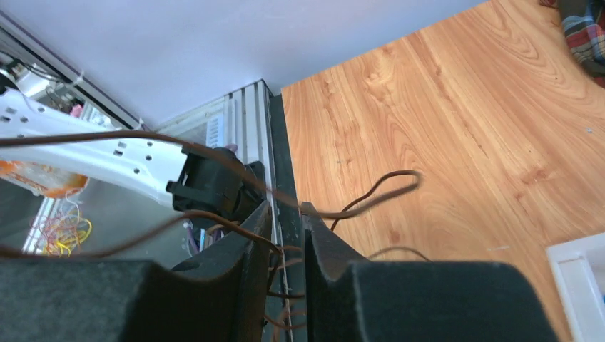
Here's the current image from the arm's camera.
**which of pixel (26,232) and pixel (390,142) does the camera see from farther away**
pixel (26,232)

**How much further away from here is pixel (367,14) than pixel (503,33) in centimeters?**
9.0 cm

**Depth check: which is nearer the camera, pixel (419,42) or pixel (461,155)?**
pixel (461,155)

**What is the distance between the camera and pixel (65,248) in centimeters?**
58.2 cm

